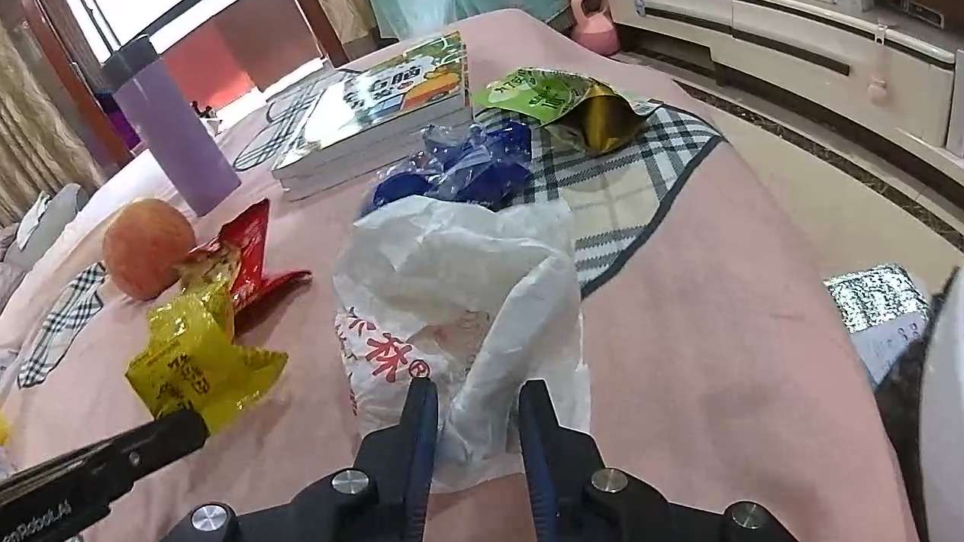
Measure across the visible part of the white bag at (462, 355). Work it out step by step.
Real size ≈ 8.6 cm
Endpoints: (448, 202), (474, 484)
Size in pixels = √((474 - 448)² + (484 - 202)²) = 283 px
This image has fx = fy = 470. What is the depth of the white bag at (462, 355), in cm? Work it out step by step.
Distance = focal length · real size / size in pixels = 470 · 8.6 / 283 = 14.3 cm
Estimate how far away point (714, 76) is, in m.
1.147
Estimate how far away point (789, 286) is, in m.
0.145
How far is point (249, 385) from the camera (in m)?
0.175
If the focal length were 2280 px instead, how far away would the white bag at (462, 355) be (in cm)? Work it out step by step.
Distance = focal length · real size / size in pixels = 2280 · 8.6 / 283 = 69.3 cm
